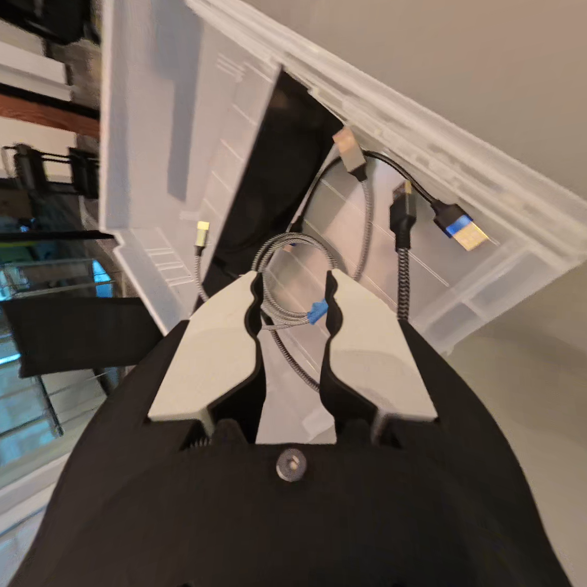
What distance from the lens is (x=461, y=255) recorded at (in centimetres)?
15.4

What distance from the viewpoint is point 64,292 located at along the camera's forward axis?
3.374 meters

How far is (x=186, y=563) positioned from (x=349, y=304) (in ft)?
0.267

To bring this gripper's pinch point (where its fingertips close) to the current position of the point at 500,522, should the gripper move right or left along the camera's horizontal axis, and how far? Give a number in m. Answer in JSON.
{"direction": "right", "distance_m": 0.037}

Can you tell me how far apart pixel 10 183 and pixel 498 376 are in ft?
16.296

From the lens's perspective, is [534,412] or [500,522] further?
[534,412]

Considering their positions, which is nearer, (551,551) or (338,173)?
(551,551)

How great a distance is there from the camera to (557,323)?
0.134m

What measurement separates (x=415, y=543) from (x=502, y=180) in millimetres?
82

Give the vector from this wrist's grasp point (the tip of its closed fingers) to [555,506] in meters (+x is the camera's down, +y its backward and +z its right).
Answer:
(0.141, -0.009, 0.161)

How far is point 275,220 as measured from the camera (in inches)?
8.20

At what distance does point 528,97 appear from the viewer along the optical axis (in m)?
0.123

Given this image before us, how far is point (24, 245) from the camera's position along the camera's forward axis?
4170mm

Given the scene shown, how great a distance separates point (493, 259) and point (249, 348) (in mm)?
151

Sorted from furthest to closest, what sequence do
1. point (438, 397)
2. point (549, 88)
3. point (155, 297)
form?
point (155, 297) → point (549, 88) → point (438, 397)

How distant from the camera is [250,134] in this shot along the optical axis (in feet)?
0.779

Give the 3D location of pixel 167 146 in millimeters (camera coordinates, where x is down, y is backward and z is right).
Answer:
(-198, -332, -170)

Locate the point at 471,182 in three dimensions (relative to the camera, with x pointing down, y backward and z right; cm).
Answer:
(-3.8, -8.5, 6.2)

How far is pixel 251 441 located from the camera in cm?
20.0

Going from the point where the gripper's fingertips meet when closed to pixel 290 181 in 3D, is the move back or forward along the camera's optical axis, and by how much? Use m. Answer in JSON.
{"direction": "forward", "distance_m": 0.041}

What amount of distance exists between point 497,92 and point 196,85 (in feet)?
0.935

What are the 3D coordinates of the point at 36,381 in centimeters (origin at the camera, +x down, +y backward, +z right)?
(138.7, -387.4, -404.7)

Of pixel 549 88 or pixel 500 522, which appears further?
pixel 549 88

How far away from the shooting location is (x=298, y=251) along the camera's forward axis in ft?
0.757

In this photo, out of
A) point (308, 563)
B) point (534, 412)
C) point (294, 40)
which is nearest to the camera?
point (308, 563)

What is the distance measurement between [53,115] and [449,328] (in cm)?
271.9

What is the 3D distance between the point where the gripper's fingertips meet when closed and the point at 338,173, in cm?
10.2
